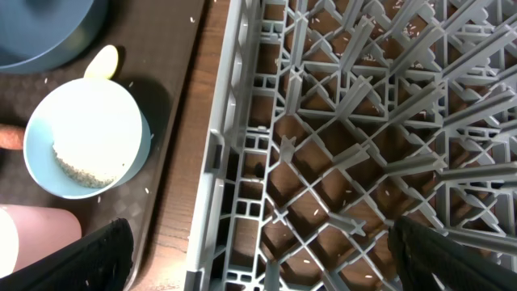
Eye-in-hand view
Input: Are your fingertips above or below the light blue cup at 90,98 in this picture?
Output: below
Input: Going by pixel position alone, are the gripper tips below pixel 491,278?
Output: no
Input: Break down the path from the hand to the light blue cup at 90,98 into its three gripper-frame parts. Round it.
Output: 17 centimetres to the left, 0 centimetres up, 19 centimetres forward
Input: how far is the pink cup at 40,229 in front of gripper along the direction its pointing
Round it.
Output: 10 centimetres
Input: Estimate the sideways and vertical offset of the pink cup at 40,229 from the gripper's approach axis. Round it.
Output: 19 centimetres to the left, 9 centimetres down
